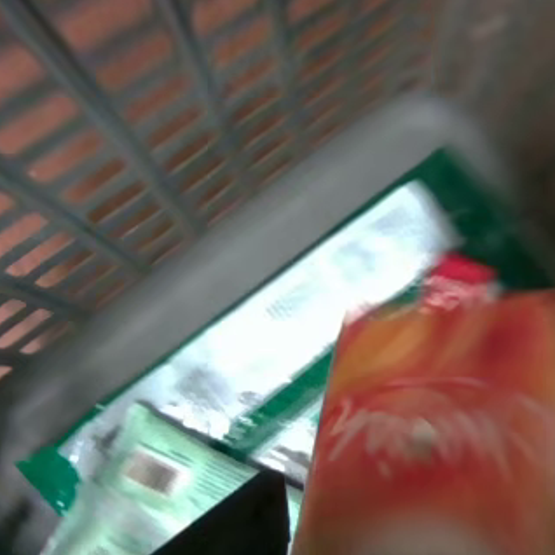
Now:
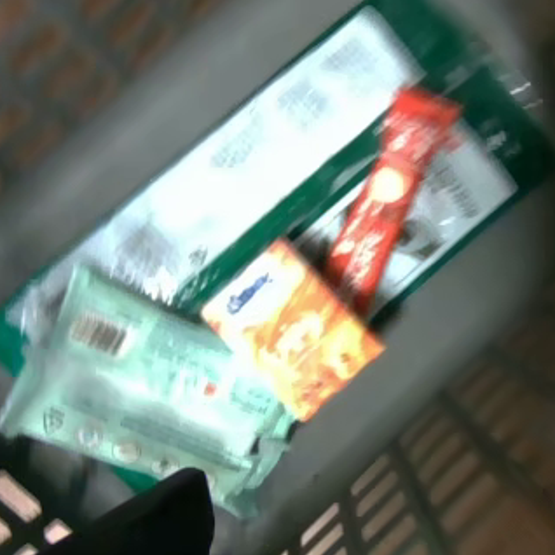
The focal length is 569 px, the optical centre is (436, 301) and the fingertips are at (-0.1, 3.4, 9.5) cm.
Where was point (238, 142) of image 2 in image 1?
[294, 292]
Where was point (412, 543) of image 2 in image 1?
out of view
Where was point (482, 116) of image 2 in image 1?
[514, 277]
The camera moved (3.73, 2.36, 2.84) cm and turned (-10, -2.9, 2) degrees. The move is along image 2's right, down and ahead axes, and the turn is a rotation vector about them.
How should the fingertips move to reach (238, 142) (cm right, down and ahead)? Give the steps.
In image 1: (294, 292)
Lens distortion: small
Corrected for the turn = (294, 292) rotated by (10, 2.9, -2) degrees = (320, 197)
Shift in x = 320 - 238 = 82 px
Pixels from centre = 320 - 436 = -116 px
Depth = (focal length × move right - pixels from centre × move ahead) / shift = (569 × 3.73 - (-116) × 2.84) / 82 = (2122.37 - (-329.44)) / 82 = 2451.81 / 82 = 29.9 cm
Right of the camera = (x - centre x) × depth / focal length = (238 - 436) × 29.9 / 569 = -10.4 cm
Down from the camera = (y - centre y) × depth / focal length = (142 - 301) × 29.9 / 569 = -8.4 cm
Offset = (right, down, depth) - fingertips = (-10.4, -8.4, 29.9) - (-0.1, 3.4, 9.5) = (-10.3, -11.8, 20.4) cm
Between the fingers? no
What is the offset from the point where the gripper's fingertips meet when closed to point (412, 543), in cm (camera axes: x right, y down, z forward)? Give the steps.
In image 1: out of view, so can't triangulate
Depth ≈ 21.9 cm
Right of the camera = (x - centre x) × depth / focal length = (412 - 436) × 21.9 / 569 = -0.9 cm
Down from the camera = (y - centre y) × depth / focal length = (543 - 301) × 21.9 / 569 = 9.3 cm
Offset = (right, down, depth) - fingertips = (-0.9, 9.3, 21.9) - (-0.1, 3.4, 9.5) = (-0.8, 5.9, 12.4) cm
Between the fingers? no
